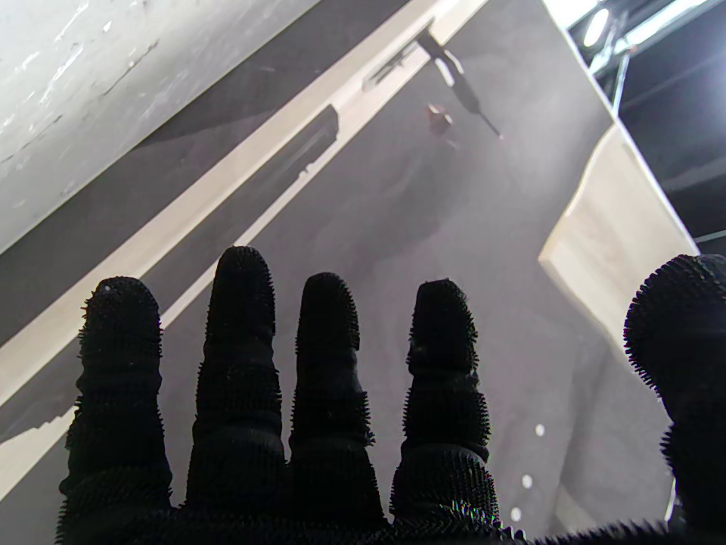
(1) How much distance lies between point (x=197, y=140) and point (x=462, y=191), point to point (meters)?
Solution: Around 0.465 meters
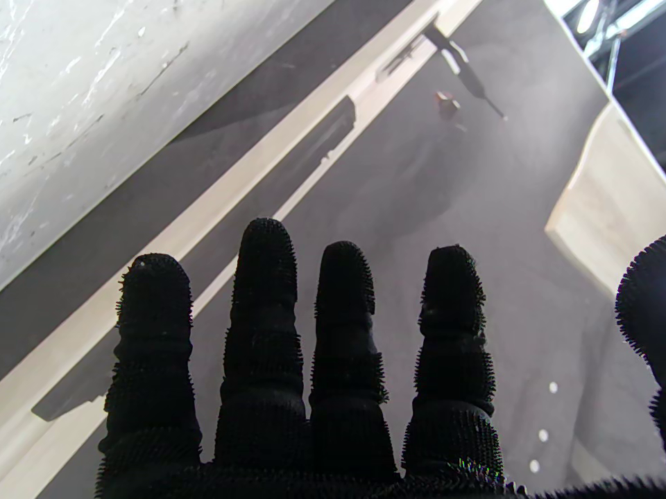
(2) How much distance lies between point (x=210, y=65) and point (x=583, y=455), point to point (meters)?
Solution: Around 0.914 meters
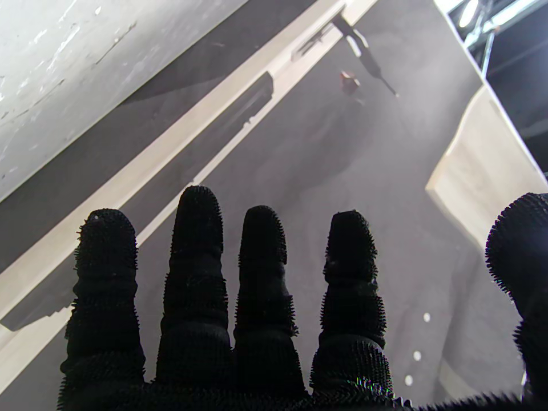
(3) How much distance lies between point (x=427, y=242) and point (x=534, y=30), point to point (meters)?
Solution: Around 3.298 meters
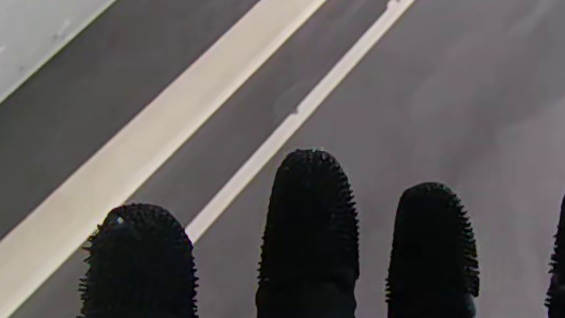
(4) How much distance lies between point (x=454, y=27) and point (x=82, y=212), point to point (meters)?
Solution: Around 0.399 meters
